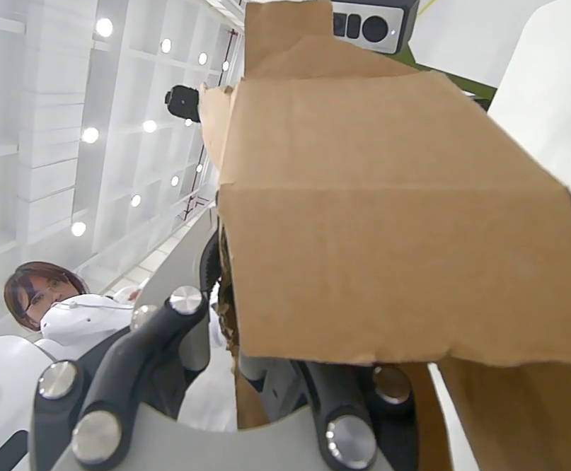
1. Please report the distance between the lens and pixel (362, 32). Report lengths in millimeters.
Maybe 230 mm.
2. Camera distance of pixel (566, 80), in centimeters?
Roughly 38.6 cm.
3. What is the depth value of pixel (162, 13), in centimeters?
Depth: 436.2 cm.
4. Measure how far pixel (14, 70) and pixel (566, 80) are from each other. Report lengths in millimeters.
Roughly 4632 mm in a straight line.
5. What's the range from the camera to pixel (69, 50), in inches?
Approximately 135.1 in.
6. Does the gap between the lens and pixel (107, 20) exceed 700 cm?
No
